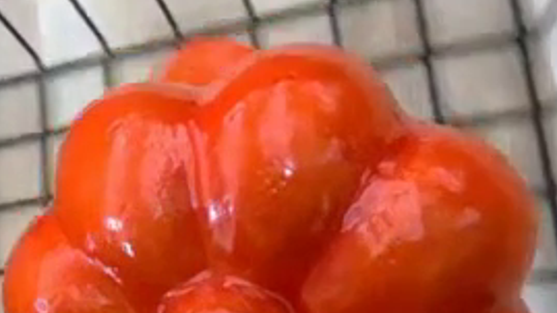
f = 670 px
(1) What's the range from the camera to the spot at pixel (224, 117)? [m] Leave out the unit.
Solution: 0.089
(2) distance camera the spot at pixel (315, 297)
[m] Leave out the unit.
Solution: 0.085
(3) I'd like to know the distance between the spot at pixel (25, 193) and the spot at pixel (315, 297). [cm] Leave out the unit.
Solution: 19.2
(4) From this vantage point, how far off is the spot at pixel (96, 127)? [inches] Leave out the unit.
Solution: 3.6
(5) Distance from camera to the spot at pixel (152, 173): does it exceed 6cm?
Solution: yes
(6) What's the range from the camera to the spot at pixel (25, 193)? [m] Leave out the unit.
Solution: 0.249
